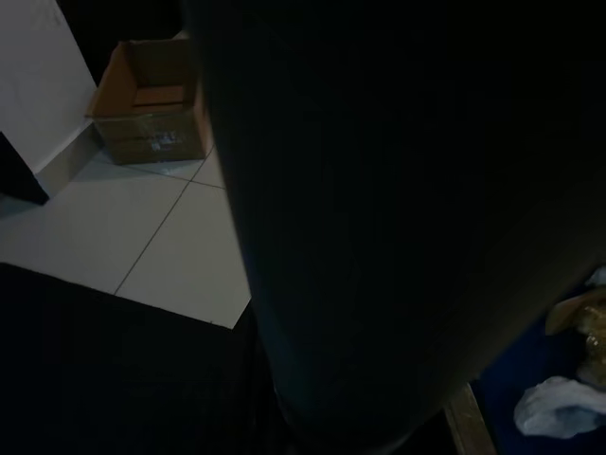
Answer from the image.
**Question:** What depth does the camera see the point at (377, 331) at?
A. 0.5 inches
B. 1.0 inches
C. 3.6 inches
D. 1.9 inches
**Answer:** D. 1.9 inches

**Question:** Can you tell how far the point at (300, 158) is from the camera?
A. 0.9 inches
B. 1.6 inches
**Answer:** B. 1.6 inches

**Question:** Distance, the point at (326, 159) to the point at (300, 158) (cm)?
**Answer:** 0.3 centimetres.

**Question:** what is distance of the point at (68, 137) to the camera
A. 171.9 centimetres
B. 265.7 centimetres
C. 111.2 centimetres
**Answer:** C. 111.2 centimetres

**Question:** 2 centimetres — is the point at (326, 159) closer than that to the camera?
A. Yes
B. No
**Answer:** B. No

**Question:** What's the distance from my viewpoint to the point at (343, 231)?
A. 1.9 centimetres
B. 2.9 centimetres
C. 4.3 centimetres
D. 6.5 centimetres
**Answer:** C. 4.3 centimetres

